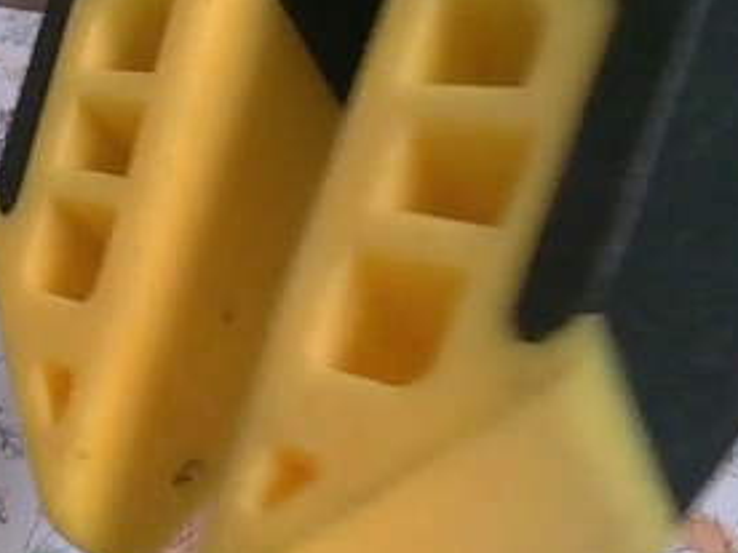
Question: Report the depth value at the surface at (9, 332). Give it in cm.
Answer: 10.3 centimeters, roughly.

Question: Report the depth value at the surface at (340, 172). Give it in cm.
Answer: 8.7 centimeters, roughly.

Question: Report the depth value at the surface at (161, 52). Give it in cm.
Answer: 10.3 centimeters, roughly.

Question: Report the depth value at the surface at (413, 375). Give it in cm.
Answer: 9.2 centimeters, roughly.

Question: Report the depth value at the surface at (493, 279). Give it in cm.
Answer: 7.8 centimeters, roughly.

Question: Report the depth value at the surface at (437, 70). Give it in cm.
Answer: 9.0 centimeters, roughly.

